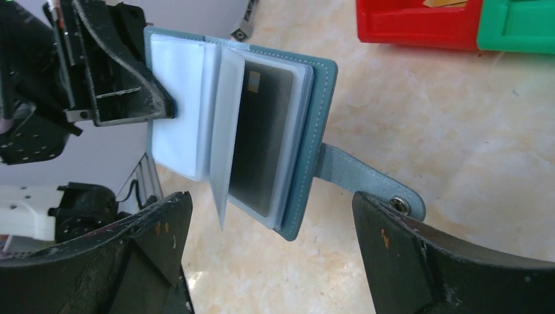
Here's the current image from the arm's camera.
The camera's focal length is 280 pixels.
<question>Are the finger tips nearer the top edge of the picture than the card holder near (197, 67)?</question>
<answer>No.</answer>
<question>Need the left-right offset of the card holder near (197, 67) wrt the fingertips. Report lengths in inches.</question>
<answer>Left by 1.9 inches.</answer>
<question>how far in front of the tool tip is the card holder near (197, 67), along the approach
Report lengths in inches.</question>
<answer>3.4 inches.</answer>
